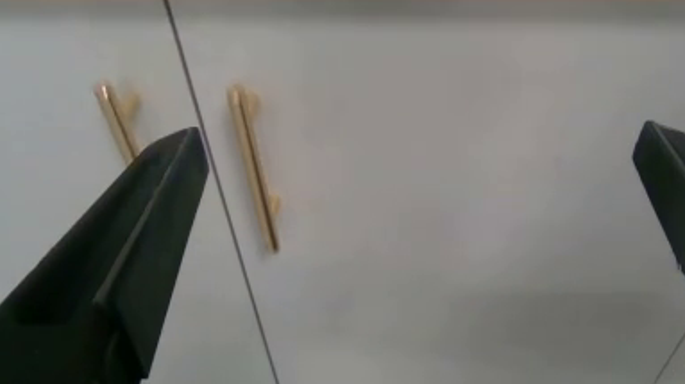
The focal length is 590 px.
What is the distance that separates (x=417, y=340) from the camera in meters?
0.608

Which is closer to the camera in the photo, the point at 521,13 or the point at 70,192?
the point at 521,13

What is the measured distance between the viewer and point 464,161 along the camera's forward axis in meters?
0.411

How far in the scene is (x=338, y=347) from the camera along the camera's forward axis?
2.075 feet

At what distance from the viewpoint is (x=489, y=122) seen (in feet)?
1.253

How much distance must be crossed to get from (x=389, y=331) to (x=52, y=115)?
14.37 inches

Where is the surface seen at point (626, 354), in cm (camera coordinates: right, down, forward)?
(29.9, 17.1, 60.2)

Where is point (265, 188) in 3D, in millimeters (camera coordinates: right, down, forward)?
(-54, -3, 425)

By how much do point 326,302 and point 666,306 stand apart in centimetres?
31.8

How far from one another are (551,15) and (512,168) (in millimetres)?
126

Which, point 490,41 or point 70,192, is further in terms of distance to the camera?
point 70,192

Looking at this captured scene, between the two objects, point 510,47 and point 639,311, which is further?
point 639,311

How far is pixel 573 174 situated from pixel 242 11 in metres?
0.252

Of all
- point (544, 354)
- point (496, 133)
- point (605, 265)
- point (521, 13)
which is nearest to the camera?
point (521, 13)

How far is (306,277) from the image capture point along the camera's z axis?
53.6 centimetres

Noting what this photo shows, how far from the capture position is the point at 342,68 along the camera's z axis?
1.176 ft

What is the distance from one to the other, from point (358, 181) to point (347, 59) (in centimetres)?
11.0

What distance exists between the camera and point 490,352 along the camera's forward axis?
620 mm

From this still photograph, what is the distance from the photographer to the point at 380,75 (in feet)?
1.184

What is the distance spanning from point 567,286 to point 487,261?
85 millimetres

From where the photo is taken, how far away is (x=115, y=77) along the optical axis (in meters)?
0.379

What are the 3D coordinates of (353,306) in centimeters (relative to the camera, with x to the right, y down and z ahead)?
(1.1, 10.9, 56.8)

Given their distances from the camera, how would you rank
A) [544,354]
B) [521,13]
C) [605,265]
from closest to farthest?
1. [521,13]
2. [605,265]
3. [544,354]
